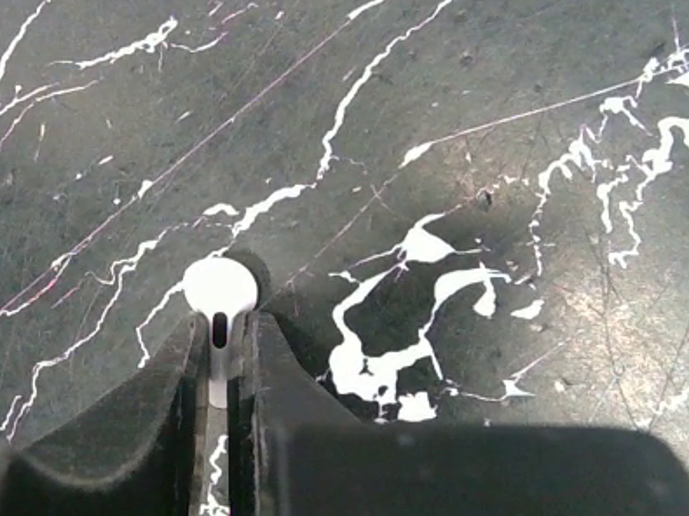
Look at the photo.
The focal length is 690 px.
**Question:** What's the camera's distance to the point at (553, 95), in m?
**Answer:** The depth is 0.142 m.

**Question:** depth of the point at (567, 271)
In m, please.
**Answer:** About 0.142 m.

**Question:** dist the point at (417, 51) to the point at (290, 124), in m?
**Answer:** roughly 0.031 m

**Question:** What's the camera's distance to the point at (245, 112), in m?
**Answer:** Close to 0.154 m.

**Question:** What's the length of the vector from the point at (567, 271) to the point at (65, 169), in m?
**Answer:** Roughly 0.117 m in a straight line.

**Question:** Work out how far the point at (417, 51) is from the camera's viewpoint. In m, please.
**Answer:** 0.147 m from the camera.

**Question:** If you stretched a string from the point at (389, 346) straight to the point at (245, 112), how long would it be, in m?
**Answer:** Roughly 0.061 m in a straight line.

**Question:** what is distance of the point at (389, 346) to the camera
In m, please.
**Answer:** 0.148 m, roughly.

